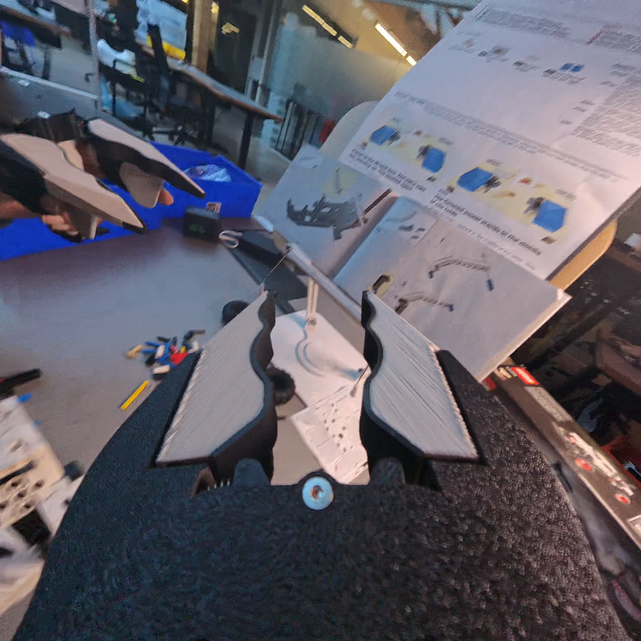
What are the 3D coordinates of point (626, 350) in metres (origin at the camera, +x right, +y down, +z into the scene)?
(1.512, 0.148, 1.329)

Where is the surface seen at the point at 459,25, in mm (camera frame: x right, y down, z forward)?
(175, -370, 338)

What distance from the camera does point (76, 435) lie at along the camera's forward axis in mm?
262

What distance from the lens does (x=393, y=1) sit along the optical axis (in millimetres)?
3454

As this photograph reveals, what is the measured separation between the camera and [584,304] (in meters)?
1.421

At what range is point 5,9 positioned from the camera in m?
1.637

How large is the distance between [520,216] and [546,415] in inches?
9.59

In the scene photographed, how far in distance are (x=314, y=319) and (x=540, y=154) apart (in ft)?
1.201

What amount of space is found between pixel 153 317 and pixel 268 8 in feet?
22.123

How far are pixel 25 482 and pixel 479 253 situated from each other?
1.285ft

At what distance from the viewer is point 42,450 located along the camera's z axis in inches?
7.02

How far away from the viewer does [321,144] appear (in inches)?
188.97

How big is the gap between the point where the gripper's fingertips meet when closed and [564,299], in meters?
0.230

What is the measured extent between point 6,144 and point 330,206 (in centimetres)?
28.3

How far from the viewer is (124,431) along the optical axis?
0.067 metres

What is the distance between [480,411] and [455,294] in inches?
8.77

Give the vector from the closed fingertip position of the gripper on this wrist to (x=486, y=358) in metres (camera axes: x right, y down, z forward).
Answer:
(0.158, 0.051, 0.103)

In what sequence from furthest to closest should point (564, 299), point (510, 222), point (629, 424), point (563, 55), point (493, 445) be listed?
point (629, 424), point (563, 55), point (510, 222), point (564, 299), point (493, 445)

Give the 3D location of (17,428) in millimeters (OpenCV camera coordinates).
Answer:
(-205, 73, 182)

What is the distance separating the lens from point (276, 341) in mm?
456

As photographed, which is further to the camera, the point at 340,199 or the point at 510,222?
the point at 340,199

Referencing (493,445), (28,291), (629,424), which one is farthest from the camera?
(629,424)

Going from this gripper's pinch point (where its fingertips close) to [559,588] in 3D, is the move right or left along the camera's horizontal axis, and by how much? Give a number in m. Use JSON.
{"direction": "right", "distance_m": 0.039}

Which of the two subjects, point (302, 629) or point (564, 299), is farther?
point (564, 299)

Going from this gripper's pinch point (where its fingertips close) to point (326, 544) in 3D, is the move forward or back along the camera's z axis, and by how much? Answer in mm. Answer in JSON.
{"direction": "back", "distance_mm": 107}

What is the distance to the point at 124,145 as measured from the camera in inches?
9.00

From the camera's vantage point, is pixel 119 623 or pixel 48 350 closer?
pixel 119 623
